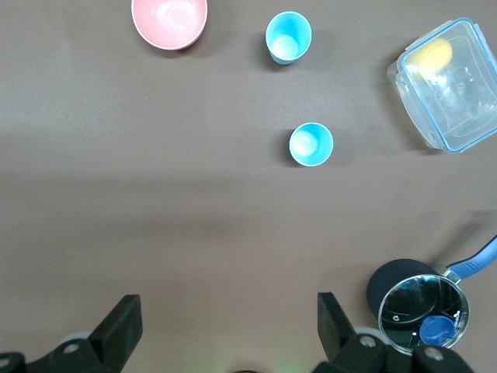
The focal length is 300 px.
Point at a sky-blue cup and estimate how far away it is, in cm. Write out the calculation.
Position in the image: (289, 33)
Edge pixels: (278, 15), (299, 57)
Size in pixels = sqrt((299 - 278)**2 + (57 - 15)**2) = 47 px
Real size ~ 8.0 cm
Depth = focal length * real size / size in pixels = 300 * 8.0 / 47 = 51.1 cm
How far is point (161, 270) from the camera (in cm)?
66.4
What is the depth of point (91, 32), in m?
0.582
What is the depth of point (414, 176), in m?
0.609
